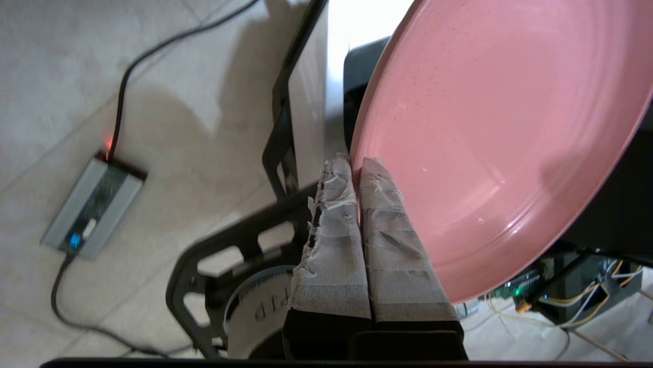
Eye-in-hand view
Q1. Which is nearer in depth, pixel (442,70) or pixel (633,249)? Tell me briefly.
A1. That would be pixel (442,70).

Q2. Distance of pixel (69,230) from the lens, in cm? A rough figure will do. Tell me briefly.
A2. 64 cm or so.

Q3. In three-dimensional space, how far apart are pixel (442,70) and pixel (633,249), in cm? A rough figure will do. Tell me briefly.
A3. The distance is about 24 cm.

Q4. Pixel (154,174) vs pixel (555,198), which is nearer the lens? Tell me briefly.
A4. That's pixel (555,198).

